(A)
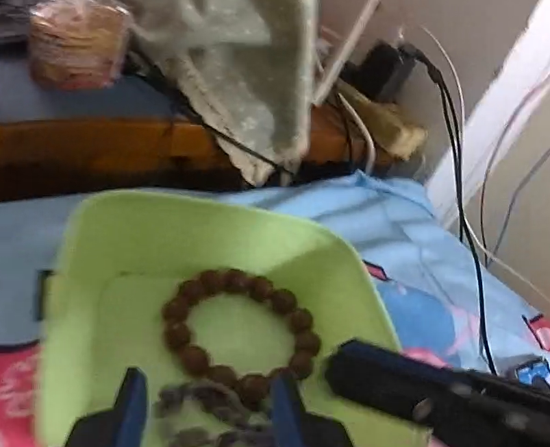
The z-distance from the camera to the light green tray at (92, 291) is 21.3 centimeters.
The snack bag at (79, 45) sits 28.4 centimeters from the camera.
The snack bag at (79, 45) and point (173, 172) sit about 13.4 centimeters from each other.
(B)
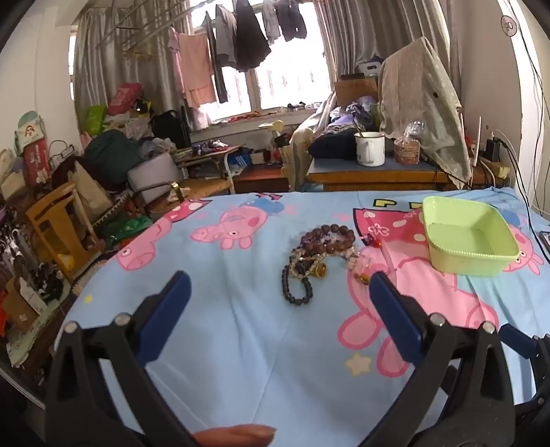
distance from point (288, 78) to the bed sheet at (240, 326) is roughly 212.7 centimeters
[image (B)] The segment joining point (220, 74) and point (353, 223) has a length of 151.2 centimeters.
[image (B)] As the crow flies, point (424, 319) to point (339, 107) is 161.2 centimeters.
